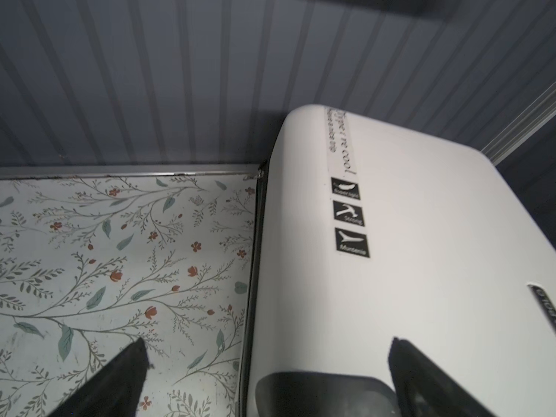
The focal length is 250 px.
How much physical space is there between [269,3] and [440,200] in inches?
12.28

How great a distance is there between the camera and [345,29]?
384 millimetres

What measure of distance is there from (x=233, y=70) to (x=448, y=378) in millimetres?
422

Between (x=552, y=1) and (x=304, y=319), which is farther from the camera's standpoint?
(x=552, y=1)

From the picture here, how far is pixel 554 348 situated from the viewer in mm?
189

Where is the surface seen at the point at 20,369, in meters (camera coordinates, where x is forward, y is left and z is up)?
(0.276, 0.299, -0.175)

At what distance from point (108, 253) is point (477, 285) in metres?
0.447

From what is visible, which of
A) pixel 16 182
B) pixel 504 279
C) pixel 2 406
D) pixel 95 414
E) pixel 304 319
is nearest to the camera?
pixel 95 414

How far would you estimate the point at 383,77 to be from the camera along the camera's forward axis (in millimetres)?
461

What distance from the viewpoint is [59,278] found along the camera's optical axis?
0.335 m

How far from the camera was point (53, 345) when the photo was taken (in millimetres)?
294

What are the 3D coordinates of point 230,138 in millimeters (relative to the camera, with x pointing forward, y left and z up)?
(495, 95, 128)

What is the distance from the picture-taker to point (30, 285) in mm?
323

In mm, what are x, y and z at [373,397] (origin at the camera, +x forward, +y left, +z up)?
(143, -54, -100)

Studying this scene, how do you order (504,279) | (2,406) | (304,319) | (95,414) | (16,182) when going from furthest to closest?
(16,182) → (2,406) → (504,279) → (304,319) → (95,414)

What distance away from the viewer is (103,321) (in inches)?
12.56

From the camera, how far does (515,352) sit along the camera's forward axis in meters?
0.180

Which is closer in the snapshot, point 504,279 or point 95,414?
point 95,414

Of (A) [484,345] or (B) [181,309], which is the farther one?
(B) [181,309]

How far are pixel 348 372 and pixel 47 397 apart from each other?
1.119 feet

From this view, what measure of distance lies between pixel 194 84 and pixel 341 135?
0.839 ft

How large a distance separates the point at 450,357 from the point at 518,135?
0.717 m

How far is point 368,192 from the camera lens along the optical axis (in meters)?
0.239
